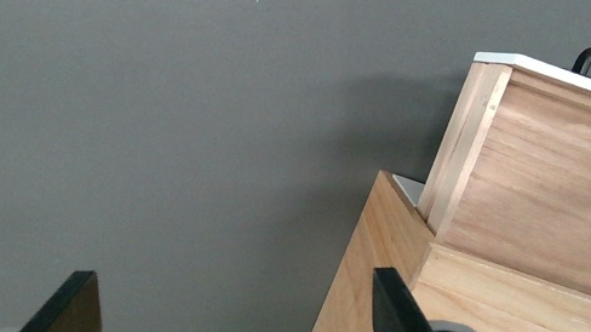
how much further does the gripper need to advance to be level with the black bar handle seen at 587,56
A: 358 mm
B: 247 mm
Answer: B
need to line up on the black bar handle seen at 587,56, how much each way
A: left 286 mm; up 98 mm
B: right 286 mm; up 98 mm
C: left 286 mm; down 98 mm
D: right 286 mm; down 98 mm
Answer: B
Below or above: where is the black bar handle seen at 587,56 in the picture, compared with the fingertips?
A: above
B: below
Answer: A
